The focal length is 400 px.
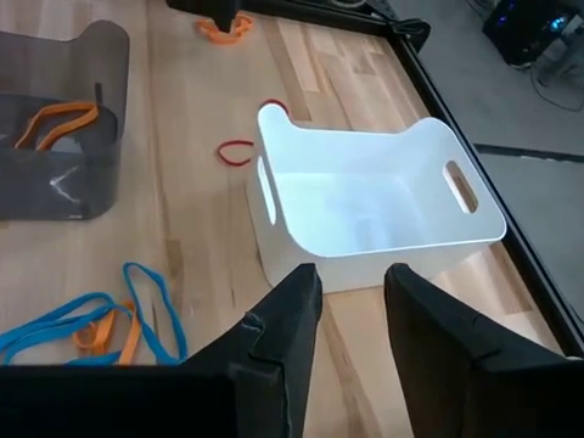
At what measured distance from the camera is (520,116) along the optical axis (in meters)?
2.504

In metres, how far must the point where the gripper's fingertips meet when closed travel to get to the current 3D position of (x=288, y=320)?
0.041

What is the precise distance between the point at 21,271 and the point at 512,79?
10.721ft

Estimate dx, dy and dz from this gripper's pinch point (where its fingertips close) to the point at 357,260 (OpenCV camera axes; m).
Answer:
(0.025, 0.010, 0.157)

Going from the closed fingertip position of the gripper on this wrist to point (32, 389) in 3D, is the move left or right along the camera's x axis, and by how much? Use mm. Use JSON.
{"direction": "left", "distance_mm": 41}

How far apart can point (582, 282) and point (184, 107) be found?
2045 millimetres

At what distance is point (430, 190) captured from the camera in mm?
392

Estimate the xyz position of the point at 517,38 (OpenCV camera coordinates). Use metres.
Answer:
(1.719, -1.377, 2.875)

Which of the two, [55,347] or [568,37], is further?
[568,37]

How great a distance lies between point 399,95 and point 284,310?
512mm

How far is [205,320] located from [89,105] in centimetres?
21.3

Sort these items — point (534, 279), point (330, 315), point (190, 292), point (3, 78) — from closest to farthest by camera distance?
1. point (190, 292)
2. point (330, 315)
3. point (3, 78)
4. point (534, 279)

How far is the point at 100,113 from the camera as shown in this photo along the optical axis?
0.356m

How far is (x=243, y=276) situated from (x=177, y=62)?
0.256m

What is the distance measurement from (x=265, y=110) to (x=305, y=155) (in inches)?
2.88

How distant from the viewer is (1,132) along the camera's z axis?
1.054 feet

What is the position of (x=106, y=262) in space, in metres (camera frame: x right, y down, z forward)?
(-0.130, 0.030, 0.289)

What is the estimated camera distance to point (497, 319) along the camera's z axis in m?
0.363

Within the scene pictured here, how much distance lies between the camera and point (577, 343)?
13.93 inches

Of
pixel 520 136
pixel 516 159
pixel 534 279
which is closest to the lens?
pixel 534 279

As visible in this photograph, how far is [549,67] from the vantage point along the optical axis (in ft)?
9.822

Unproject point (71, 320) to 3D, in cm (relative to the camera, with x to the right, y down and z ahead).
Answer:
(-13.7, 6.3, 25.6)

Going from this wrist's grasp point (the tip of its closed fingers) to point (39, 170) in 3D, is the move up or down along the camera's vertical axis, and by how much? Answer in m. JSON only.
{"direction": "up", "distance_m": 0.046}

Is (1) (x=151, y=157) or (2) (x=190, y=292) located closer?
(2) (x=190, y=292)

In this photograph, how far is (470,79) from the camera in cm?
258.1

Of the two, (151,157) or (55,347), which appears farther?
(151,157)

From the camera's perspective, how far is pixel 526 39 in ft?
9.245
